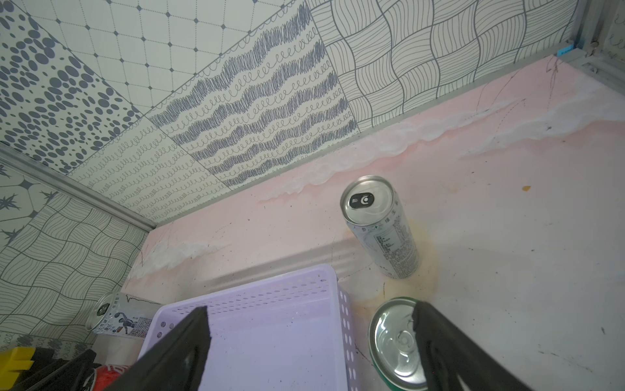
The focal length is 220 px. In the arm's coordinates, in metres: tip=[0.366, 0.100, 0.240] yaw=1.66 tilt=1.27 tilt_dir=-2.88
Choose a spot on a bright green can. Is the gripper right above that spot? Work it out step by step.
Bright green can: pixel (394, 351)
Going straight down, the gripper lands at: (381, 359)
Offset right in the picture: about 0.011 m
Offset up in the picture: about 0.004 m
Picture right, in the arm's axes = (cos(yaw), sin(yaw)) = (cos(1.66), sin(1.66)) = (-0.089, 0.996)
Picture up, in the arm's axes = (-sin(yaw), cos(yaw)) = (-0.996, -0.089)
Move = offset right * picture right + offset up * picture up = 0.011 * (-0.089, 0.996) + 0.004 * (-0.996, -0.089) = (-0.005, 0.011) m
Goal = tip + move = (0.366, 0.100) + (-0.005, 0.011) = (0.361, 0.111) m
Distance to move = sqrt((-0.005)^2 + 0.011^2) = 0.012 m
Lined up (within 0.02 m)? 0.012 < 0.02, so yes
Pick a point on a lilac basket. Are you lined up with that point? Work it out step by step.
Lilac basket: pixel (278, 321)
Going straight down, the gripper lands at: (381, 359)
Offset right in the picture: about -0.177 m
Offset up in the picture: about 0.071 m
Picture right, in the arm's axes = (cos(yaw), sin(yaw)) = (cos(1.66), sin(1.66)) = (-0.089, 0.996)
Picture up, in the arm's axes = (-sin(yaw), cos(yaw)) = (-0.996, -0.089)
Move = offset right * picture right + offset up * picture up = -0.177 * (-0.089, 0.996) + 0.071 * (-0.996, -0.089) = (-0.055, -0.183) m
Goal = tip + move = (0.366, 0.100) + (-0.055, -0.183) = (0.311, -0.083) m
Distance to move = sqrt((-0.055)^2 + (-0.183)^2) = 0.191 m
Lined up (within 0.02 m)? 0.191 >= 0.02, so no
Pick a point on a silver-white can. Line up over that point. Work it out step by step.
Silver-white can: pixel (372, 208)
Going straight down, the gripper lands at: (381, 359)
Offset right in the picture: about 0.023 m, after correcting for the viewing angle (in raw pixels, the point is left of the landing spot)
Offset up in the picture: about 0.103 m
Picture right, in the arm's axes = (cos(yaw), sin(yaw)) = (cos(1.66), sin(1.66)) = (-0.089, 0.996)
Picture up, in the arm's axes = (-sin(yaw), cos(yaw)) = (-0.996, -0.089)
Move = offset right * picture right + offset up * picture up = 0.023 * (-0.089, 0.996) + 0.103 * (-0.996, -0.089) = (-0.105, 0.014) m
Goal = tip + move = (0.366, 0.100) + (-0.105, 0.014) = (0.261, 0.114) m
Distance to move = sqrt((-0.105)^2 + 0.014^2) = 0.106 m
Already lined up (within 0.02 m)? 0.106 >= 0.02, so no
